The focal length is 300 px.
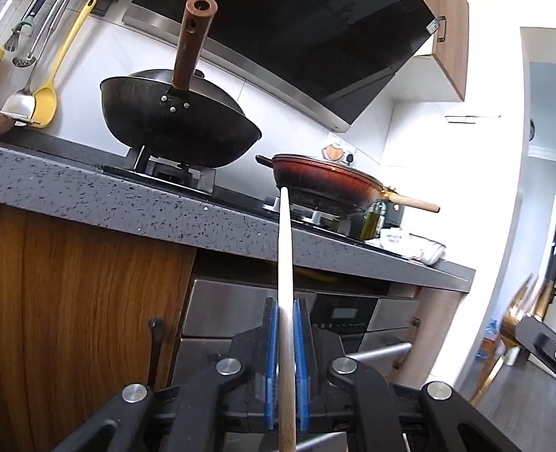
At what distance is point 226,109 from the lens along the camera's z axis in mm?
478

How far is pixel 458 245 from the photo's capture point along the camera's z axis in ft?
3.362

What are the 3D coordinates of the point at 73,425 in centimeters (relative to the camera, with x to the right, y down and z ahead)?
(-25.9, 24.7, 25.0)

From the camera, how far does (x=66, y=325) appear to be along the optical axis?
0.242 m

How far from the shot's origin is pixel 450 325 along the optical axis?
0.976 meters

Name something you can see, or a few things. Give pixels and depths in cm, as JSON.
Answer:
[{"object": "wooden chopstick", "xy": [285, 256], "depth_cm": 15.1}]

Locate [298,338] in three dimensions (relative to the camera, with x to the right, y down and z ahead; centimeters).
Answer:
(0.6, 3.6, 9.1)

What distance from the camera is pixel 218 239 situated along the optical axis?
0.303m

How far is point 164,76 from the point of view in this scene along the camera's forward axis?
44.7cm

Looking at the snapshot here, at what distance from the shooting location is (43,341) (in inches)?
8.92

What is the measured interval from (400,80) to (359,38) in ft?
1.373

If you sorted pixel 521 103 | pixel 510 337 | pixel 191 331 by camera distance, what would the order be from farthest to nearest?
1. pixel 521 103
2. pixel 191 331
3. pixel 510 337

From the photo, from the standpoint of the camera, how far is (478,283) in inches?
36.67

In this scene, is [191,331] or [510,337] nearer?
[510,337]

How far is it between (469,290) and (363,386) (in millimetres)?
1137

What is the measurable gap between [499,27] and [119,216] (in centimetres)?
168.9

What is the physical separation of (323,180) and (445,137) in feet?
2.633

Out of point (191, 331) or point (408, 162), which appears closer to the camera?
point (191, 331)
